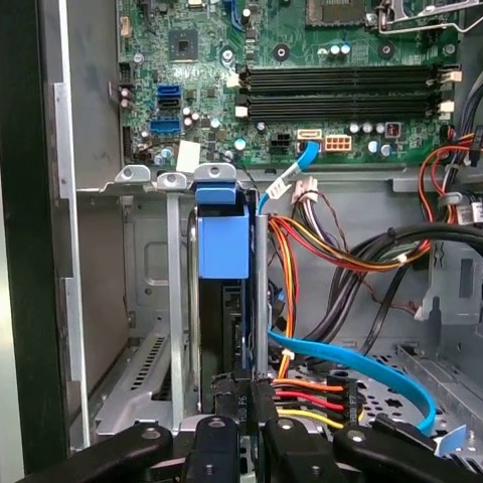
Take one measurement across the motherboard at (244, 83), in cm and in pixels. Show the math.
Actual size: about 23.9 cm
Edges: (119, 83), (454, 83)
Size in pixels = 454 - 119 = 335 px
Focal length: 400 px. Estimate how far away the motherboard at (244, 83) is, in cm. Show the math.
Distance = focal length * actual size / size in pixels = 400 * 23.9 / 335 = 28.5 cm
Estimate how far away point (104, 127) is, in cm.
27.2
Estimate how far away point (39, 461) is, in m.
0.17
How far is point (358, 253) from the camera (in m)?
0.27
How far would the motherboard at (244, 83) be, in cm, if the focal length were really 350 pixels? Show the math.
Distance = focal length * actual size / size in pixels = 350 * 23.9 / 335 = 25.0 cm
